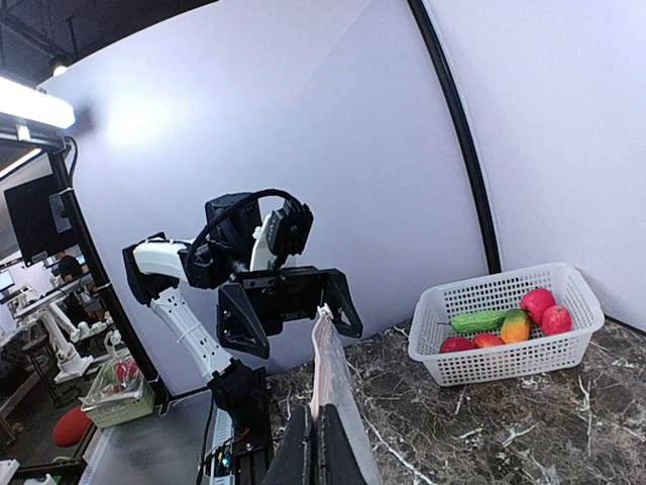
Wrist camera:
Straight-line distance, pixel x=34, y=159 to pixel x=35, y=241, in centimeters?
321.5 cm
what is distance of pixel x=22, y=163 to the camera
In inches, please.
110.2 in
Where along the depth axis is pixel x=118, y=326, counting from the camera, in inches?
30.1 in
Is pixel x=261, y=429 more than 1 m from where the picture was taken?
no
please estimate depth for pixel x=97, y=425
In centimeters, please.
73.9 cm
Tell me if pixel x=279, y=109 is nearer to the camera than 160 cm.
yes
